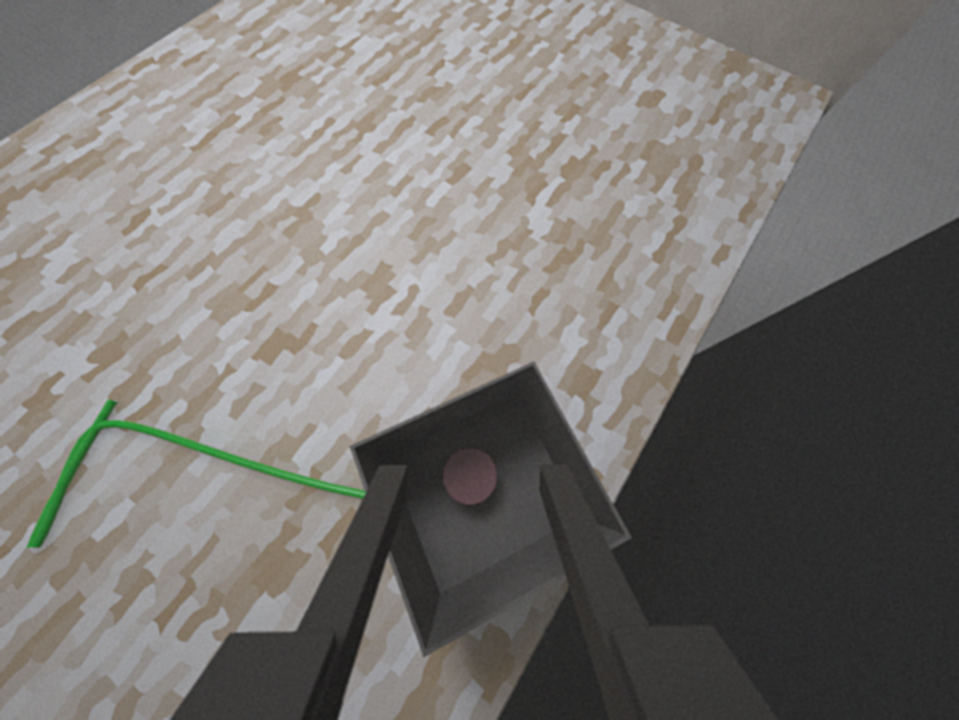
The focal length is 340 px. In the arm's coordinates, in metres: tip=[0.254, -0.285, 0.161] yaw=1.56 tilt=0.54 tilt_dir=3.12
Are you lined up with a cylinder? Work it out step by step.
Cylinder: pixel (469, 476)
Spot straight below the gripper: (473, 474)
Error right in the image ≈ -0.002 m
Error up in the image ≈ -0.002 m
Image right, in the arm's axes = (cos(yaw), sin(yaw)) = (cos(1.56), sin(1.56)) = (0.011, 1.000)
Image up, in the arm's axes = (-sin(yaw), cos(yaw)) = (-1.000, 0.011)
Move = error right · image right + error up · image up = -0.002 · (0.011, 1.000) + (-0.002) · (-1.000, 0.011) = (0.002, -0.002) m
Target = tip + move = (0.254, -0.285) + (0.002, -0.002) = (0.256, -0.287) m
Distance to move = √(0.002² + (-0.002)²) = 0.003 m
Lined up (within 0.02 m)? 0.003 < 0.02, so yes
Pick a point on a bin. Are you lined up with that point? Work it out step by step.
Bin: pixel (493, 536)
Spot straight below the gripper: (473, 474)
Error right in the image ≈ 0.015 m
Error up in the image ≈ -0.044 m
Image right, in the arm's axes = (cos(yaw), sin(yaw)) = (cos(1.56), sin(1.56)) = (0.011, 1.000)
Image up, in the arm's axes = (-sin(yaw), cos(yaw)) = (-1.000, 0.011)
Move = error right · image right + error up · image up = 0.015 · (0.011, 1.000) + (-0.044) · (-1.000, 0.011) = (0.044, 0.015) m
Target = tip + move = (0.254, -0.285) + (0.044, 0.015) = (0.298, -0.270) m
Distance to move = √(0.044² + 0.015²) = 0.046 m
Lined up (within 0.02 m)? 0.046 ≥ 0.02, so no
